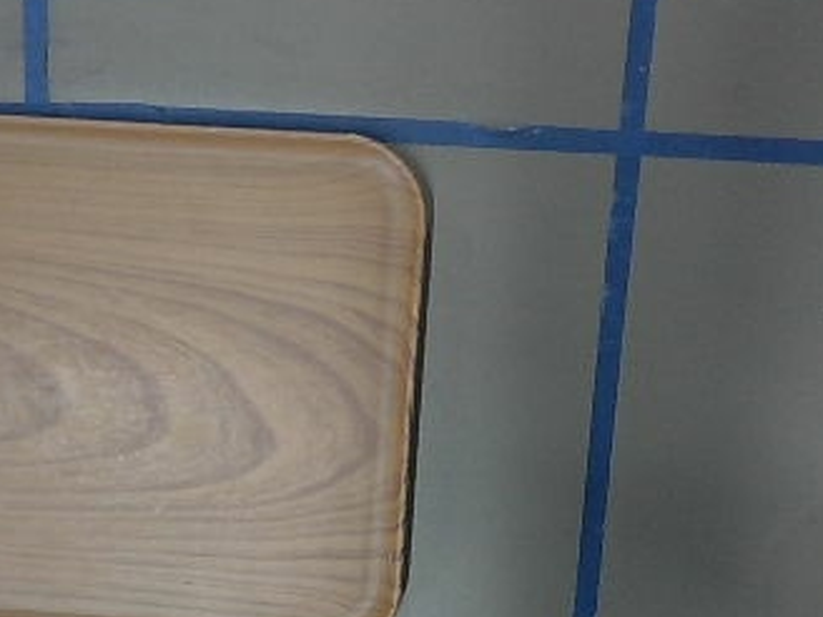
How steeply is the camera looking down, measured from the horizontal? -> 85°
